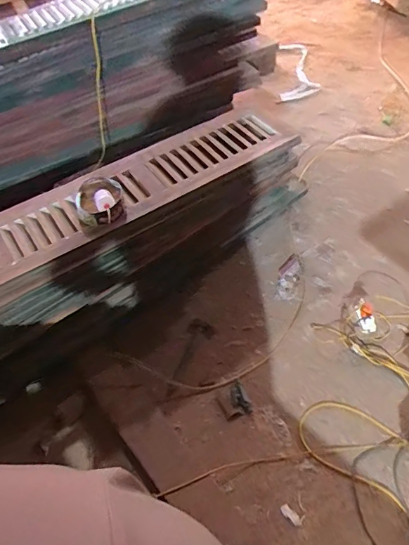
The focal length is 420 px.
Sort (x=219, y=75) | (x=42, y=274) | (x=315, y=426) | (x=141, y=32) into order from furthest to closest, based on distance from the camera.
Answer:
1. (x=219, y=75)
2. (x=141, y=32)
3. (x=315, y=426)
4. (x=42, y=274)

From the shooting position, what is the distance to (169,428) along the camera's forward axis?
4.733ft

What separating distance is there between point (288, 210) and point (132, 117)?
2.944ft

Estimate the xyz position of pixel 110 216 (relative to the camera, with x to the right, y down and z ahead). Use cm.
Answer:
(-26.9, -16.0, 121.4)

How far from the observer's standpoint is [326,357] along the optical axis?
1.534m

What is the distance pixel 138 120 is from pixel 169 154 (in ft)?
2.539

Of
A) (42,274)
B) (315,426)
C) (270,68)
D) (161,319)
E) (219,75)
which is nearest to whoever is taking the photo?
(42,274)

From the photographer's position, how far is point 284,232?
185.5 centimetres

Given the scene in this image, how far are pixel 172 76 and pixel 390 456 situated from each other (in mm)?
1846

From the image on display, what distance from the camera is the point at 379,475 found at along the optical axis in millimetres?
1299

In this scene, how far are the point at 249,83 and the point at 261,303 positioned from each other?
125.7 cm

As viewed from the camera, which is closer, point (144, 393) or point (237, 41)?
point (144, 393)

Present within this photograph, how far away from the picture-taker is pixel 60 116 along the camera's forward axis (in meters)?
1.873

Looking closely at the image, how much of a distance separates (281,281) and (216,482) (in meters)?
0.799

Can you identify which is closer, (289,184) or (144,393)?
(144,393)

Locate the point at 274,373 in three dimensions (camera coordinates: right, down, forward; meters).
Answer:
(0.252, 0.364, 1.529)

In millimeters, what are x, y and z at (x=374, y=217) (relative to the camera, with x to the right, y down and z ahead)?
(771, -251, 1924)

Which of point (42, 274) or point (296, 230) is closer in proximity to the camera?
point (42, 274)

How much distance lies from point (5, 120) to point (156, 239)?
0.965 meters

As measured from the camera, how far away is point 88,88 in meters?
1.853

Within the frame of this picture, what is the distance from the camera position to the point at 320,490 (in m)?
1.294

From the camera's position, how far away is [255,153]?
4.699ft

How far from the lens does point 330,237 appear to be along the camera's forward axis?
6.076 feet
